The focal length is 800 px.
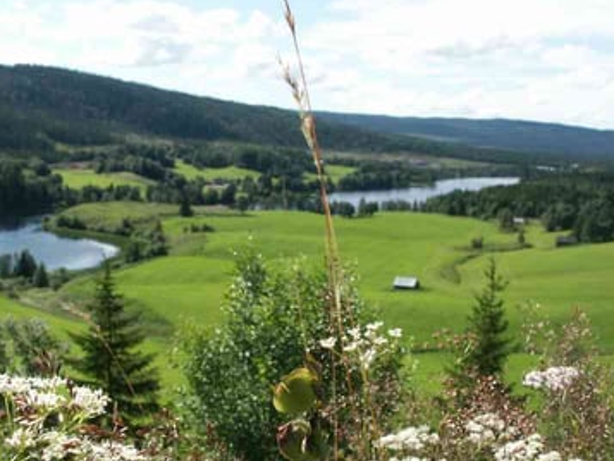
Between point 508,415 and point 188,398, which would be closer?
point 508,415

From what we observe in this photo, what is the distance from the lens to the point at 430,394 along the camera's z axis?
5.19 metres

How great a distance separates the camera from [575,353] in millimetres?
5468

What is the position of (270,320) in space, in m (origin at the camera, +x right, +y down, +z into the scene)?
(-1.66, 4.15, 36.37)

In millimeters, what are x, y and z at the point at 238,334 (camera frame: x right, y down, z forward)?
(-3141, 4769, 36213)

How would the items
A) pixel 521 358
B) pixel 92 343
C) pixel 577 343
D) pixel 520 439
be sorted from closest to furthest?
pixel 520 439
pixel 577 343
pixel 92 343
pixel 521 358

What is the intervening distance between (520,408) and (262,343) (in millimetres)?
31396

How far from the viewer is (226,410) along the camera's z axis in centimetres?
3405

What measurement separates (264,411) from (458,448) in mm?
30207

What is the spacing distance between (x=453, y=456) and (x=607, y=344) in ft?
270

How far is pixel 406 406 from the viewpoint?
186 inches

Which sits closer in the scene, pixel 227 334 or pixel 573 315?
pixel 573 315

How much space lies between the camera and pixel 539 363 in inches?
217

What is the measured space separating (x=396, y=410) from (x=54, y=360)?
2.81m

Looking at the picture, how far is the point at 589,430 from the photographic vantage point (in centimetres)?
408

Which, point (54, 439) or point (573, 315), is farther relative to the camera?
point (573, 315)

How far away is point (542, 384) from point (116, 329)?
88.0ft

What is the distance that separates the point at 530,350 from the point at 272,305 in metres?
31.6

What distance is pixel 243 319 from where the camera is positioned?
3684 centimetres

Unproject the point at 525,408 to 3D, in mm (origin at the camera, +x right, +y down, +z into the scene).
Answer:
(1402, 1147, 5119)

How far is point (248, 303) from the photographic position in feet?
123

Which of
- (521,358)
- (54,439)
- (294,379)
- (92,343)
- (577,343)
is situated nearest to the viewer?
(294,379)

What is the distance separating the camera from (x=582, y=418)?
13.3 ft
